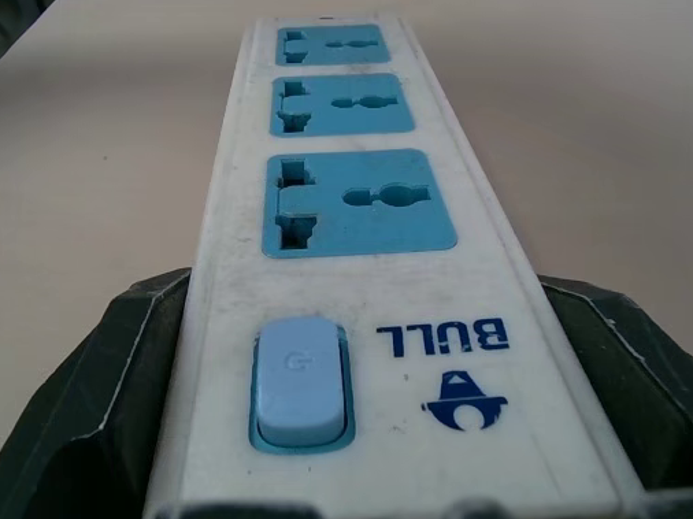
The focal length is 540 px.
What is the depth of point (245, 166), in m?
0.11
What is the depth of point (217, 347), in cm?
7.4
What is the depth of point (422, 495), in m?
0.06
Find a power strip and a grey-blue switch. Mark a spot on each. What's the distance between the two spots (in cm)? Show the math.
Power strip: pixel (351, 264), depth ~ 8.6 cm
Grey-blue switch: pixel (297, 381), depth ~ 6.7 cm
Offset across the image ~ 1.6 cm
Depth offset = 8.6 - 6.7 = 1.9 cm
Distance = sqrt(offset across the image**2 + depth offset**2) = sqrt(1.6**2 + 1.9**2) = 2.5 cm
